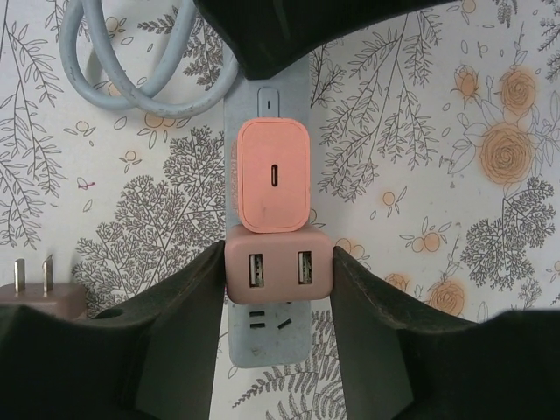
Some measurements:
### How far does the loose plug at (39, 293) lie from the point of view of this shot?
16.6 cm

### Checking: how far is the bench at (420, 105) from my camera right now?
21.5 cm

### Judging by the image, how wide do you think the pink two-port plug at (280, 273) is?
2.6 cm

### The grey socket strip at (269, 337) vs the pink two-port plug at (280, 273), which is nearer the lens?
The pink two-port plug

